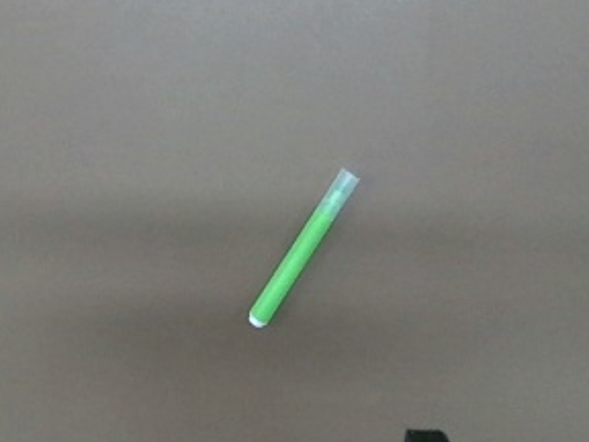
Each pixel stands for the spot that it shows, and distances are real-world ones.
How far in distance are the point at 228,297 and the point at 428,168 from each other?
6.81 inches

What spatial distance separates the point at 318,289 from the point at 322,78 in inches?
6.06

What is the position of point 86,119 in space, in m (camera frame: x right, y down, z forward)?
(-0.150, -0.073, 0.557)

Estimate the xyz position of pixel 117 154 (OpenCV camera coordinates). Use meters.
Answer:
(-0.128, -0.048, 0.564)

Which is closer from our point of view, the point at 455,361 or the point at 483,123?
the point at 483,123

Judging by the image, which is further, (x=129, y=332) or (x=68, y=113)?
(x=129, y=332)

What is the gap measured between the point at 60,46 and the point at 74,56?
0.041 ft

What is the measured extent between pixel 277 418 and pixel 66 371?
0.534ft

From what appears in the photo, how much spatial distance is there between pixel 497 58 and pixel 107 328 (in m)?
0.34

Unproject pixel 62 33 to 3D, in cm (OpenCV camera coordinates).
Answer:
(-16.5, -13.3, 54.2)

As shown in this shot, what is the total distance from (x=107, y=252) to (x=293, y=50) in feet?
0.66

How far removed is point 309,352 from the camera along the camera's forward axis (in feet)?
1.98

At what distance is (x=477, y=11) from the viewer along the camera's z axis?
1.814 ft

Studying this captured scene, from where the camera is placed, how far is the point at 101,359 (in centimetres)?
59.7

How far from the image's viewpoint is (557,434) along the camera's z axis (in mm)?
626

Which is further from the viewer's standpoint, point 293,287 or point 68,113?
point 293,287

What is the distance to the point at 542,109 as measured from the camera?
0.57m

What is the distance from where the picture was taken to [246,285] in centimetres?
59.0

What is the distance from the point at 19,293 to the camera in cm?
58.3

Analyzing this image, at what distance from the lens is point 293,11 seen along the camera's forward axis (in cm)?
54.7

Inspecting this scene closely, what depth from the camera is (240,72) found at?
1.820 feet
